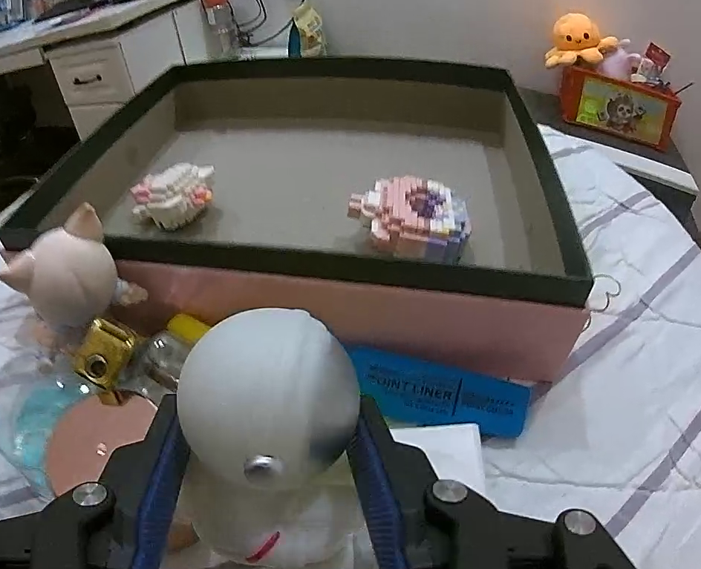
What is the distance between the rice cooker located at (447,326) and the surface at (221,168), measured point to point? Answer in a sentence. I'd need a view that shows the rice cooker, and this one doesn't.
Does this frame include the gold-capped bottle? Yes
